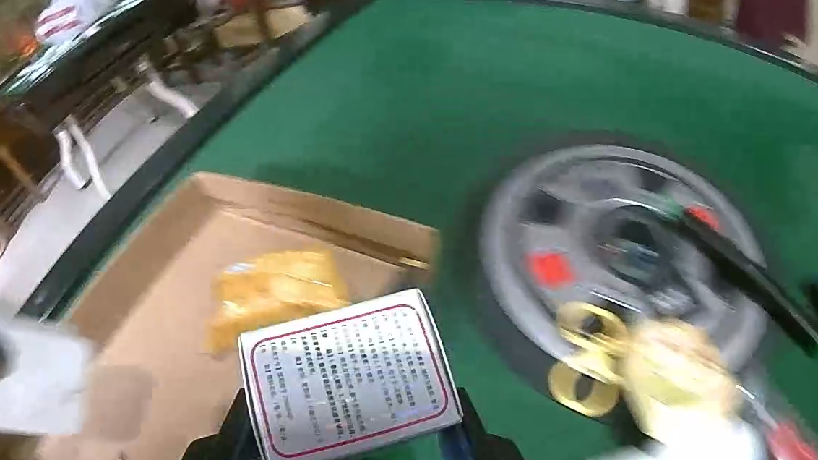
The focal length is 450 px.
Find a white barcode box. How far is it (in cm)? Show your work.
Pixel: (350, 382)
Edge pixels: (249, 407), (444, 356)
Apparent size = sqrt((444 - 249)^2 + (407 - 356)^2) = 202 px
Physical size ≈ 4.9 cm
Distance = focal length * physical size / apparent size = 450 * 4.9 / 202 = 10.9 cm
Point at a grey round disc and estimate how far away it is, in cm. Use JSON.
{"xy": [571, 228], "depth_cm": 24.8}
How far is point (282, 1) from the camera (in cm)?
196.0
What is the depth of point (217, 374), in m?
0.246
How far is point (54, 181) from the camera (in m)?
2.205
